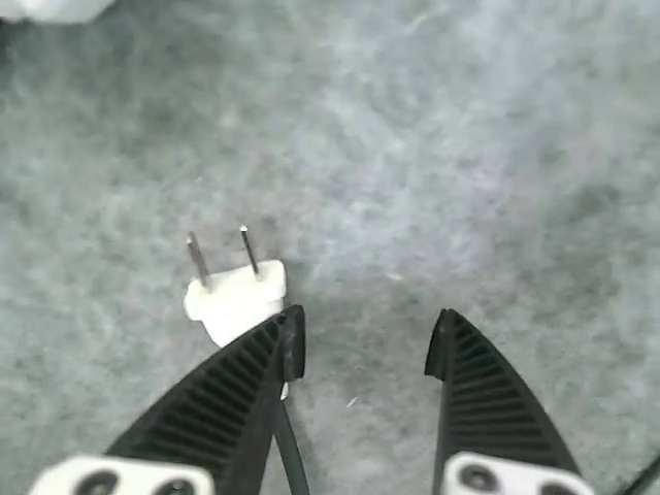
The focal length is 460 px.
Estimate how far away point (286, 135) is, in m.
0.110
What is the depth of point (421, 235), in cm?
12.1
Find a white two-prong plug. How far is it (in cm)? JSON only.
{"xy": [230, 301], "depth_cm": 11.5}
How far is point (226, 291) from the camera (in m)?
0.117
